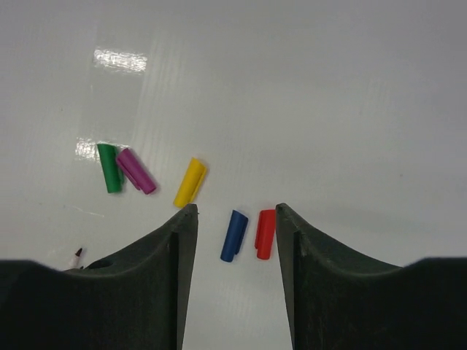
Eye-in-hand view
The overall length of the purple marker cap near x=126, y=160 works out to 4.1 cm.
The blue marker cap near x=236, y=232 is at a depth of 23.0 cm.
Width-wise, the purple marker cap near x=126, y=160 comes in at 1.5 cm.
